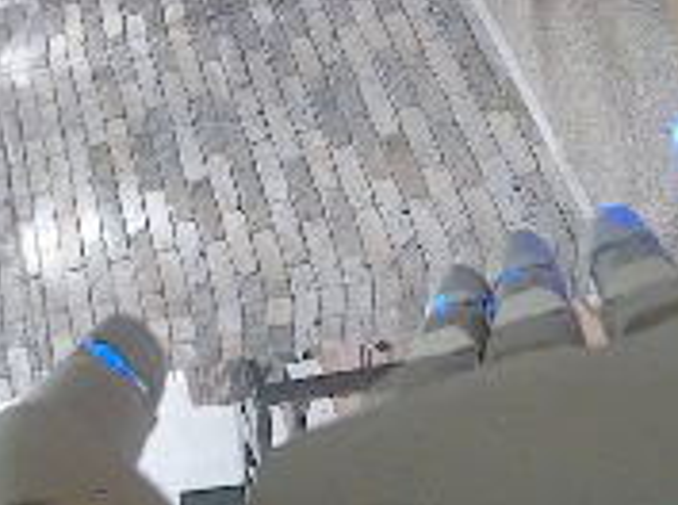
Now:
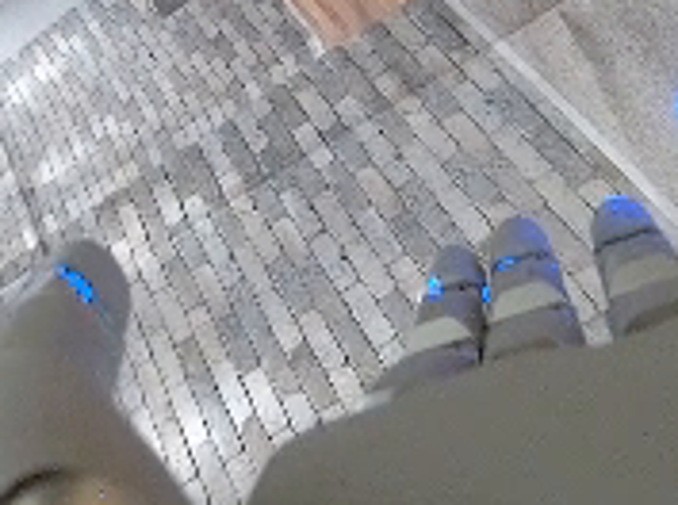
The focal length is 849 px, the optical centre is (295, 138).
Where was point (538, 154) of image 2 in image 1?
[460, 72]
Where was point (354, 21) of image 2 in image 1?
out of view
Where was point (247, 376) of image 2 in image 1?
[148, 194]
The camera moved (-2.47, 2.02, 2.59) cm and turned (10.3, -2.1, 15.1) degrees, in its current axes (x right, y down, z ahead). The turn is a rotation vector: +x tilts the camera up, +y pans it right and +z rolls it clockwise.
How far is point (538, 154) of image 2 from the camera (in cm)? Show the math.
Match in image 1: (460, 72)
Lens distortion: small
Without the rotation = (460, 72) rotated by (-10.3, 2.1, -15.1) degrees = (489, 178)
Disparity in x = 489 - 538 = -49 px
Pixels from centre = 489 - 295 = 194 px
Depth = (focal length · move right - pixels from centre · move ahead) / disparity = (849 · (-2.47) - 194 · 2.59) / (-49) = (-2097.03 - 502.46) / (-49) = -2599.49 / (-49) = 53.1 cm
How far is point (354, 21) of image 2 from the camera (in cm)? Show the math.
Match in image 1: out of view, so can't triangulate
Estimated depth ≈ 58.2 cm
